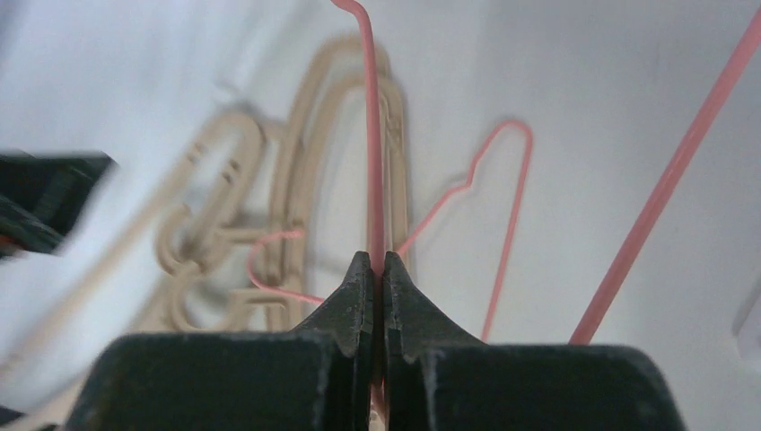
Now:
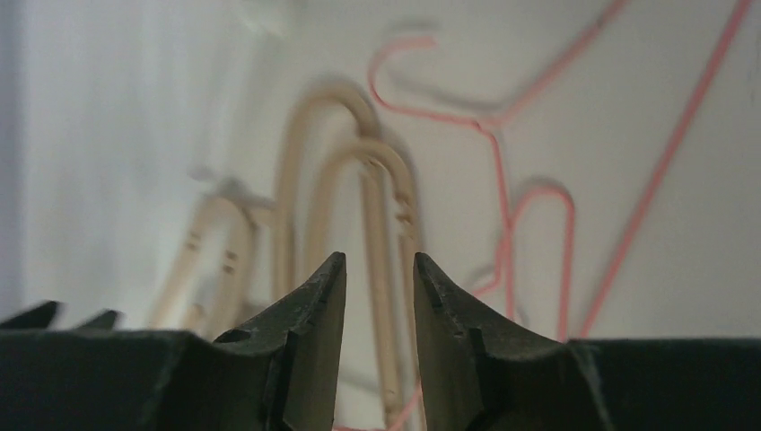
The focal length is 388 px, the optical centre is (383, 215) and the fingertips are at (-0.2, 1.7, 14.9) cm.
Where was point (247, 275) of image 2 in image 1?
[248, 184]
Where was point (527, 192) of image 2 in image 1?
[497, 127]
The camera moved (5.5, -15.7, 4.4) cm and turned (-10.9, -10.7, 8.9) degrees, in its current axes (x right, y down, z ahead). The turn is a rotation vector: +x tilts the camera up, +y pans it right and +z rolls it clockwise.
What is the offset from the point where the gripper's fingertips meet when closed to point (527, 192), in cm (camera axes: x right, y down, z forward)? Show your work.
Match in image 1: (497, 127)
Lens distortion: small
With the camera's turn undone = (497, 127) rotated by (10.9, 10.7, -8.9) degrees = (569, 9)
Shift in y = 9 − 192 = -183 px
Pixels from centre = 9 − 215 = -206 px
Depth = (focal length × move down − pixels from centre × move ahead) ÷ shift = (388 × (-15.7) − (-206) × 4.4) ÷ (-183) = (-6091.6 − (-906.4)) ÷ (-183) = -5185.2 ÷ (-183) = 28.3 cm
Right of the camera = (x − centre x) × depth ÷ focal length = (527 − 383) × 28.3 ÷ 388 = 10.5 cm
Down from the camera = (y − centre y) × depth ÷ focal length = (192 − 215) × 28.3 ÷ 388 = -1.7 cm
From the fingertips = (right, down, depth) − fingertips = (10.5, -1.7, 28.3) − (-0.2, 1.7, 14.9) = (10.7, -3.4, 13.4) cm
Would closing now pinch that exact spot? no
